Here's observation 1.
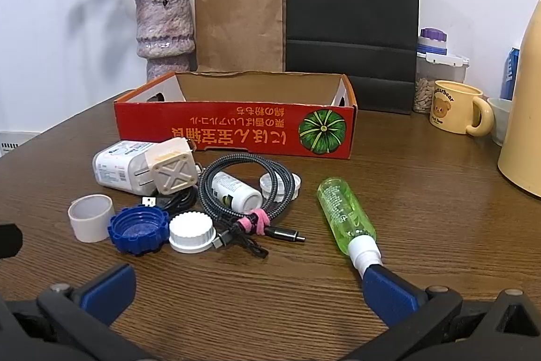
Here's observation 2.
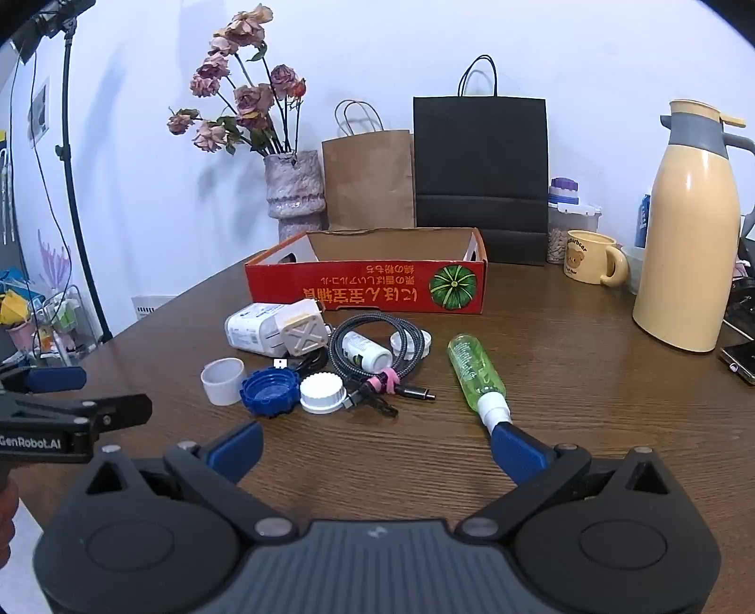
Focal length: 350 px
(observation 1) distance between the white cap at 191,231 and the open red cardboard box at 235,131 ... 7.8 inches
